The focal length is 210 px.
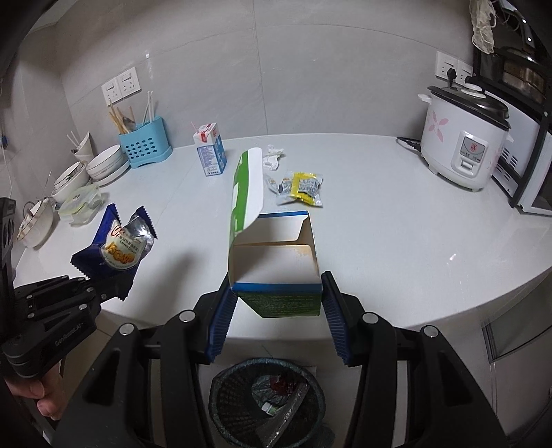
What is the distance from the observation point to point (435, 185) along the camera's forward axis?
1.293 feet

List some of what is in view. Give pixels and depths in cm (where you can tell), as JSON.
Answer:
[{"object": "black mesh trash bin", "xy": [269, 400]}, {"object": "lidded container", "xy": [81, 203]}, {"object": "rice cooker", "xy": [466, 145]}, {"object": "white counter", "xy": [397, 224], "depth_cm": 32.4}, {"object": "milk carton", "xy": [210, 153], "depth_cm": 43.1}, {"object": "blue utensil holder", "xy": [145, 145], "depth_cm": 52.9}]

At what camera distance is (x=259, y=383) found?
60.0cm

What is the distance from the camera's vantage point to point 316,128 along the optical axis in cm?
57.9

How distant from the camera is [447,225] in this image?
0.31m

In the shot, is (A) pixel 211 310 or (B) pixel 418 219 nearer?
(A) pixel 211 310

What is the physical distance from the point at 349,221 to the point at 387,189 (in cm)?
13.1

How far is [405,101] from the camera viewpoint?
477 mm

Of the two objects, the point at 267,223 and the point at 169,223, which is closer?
the point at 267,223

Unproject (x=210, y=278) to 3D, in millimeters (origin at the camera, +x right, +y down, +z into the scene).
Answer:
(-99, 77, 282)

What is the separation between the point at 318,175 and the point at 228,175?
0.20m

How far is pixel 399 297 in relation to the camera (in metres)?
0.24

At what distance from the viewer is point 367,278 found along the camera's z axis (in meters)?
0.26

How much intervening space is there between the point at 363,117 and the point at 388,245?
43.2 cm

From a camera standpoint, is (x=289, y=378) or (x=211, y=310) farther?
(x=289, y=378)

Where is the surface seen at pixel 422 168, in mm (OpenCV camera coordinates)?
(359, -143, 443)

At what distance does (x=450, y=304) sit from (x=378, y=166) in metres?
0.34

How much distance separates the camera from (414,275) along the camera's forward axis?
10.03 inches
